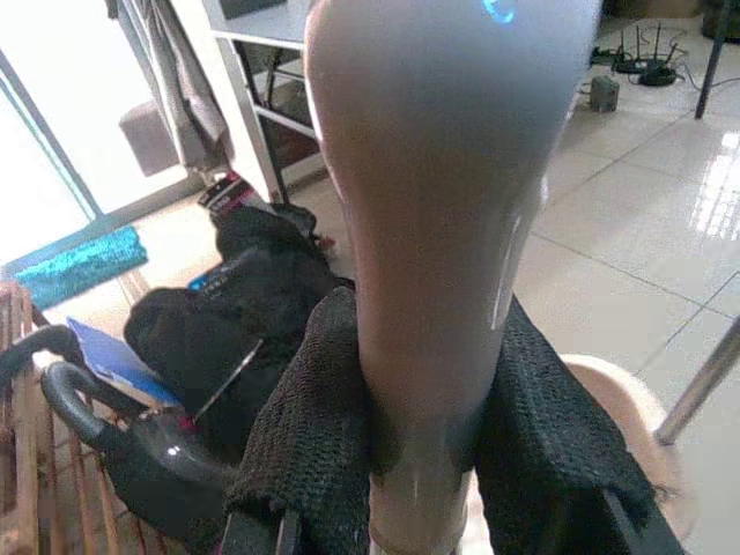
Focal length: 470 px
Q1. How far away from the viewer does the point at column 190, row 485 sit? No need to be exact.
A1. approx. 0.68 metres

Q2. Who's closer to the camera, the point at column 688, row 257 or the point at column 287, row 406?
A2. the point at column 287, row 406

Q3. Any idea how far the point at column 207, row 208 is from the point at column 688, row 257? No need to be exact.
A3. approx. 1.18 metres

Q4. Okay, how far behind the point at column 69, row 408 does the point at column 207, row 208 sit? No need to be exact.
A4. approx. 0.54 metres

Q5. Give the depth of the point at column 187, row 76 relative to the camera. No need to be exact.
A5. approx. 1.57 metres

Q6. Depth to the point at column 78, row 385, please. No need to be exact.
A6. approx. 0.68 metres

